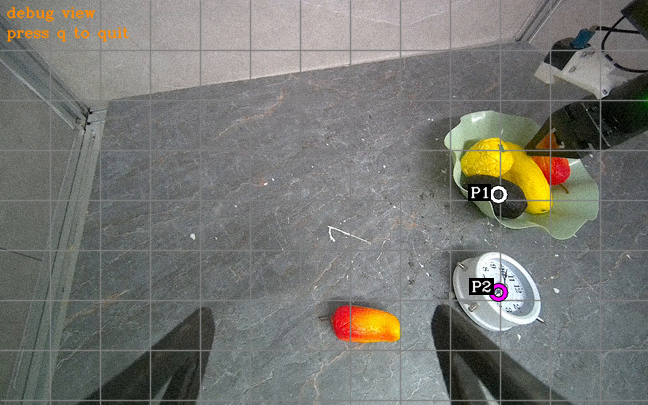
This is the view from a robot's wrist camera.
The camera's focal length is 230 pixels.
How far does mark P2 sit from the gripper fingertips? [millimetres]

Approximately 297 millimeters

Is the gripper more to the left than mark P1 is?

Yes

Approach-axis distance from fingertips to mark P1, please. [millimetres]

Approximately 255 millimeters

